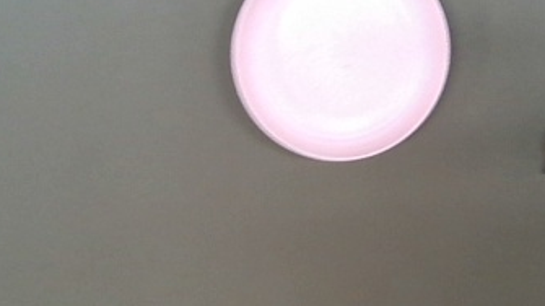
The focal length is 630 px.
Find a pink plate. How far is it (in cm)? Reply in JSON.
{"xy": [340, 51], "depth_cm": 59.4}
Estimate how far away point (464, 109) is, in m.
0.627
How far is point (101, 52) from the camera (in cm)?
58.5
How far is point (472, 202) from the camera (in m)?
0.658
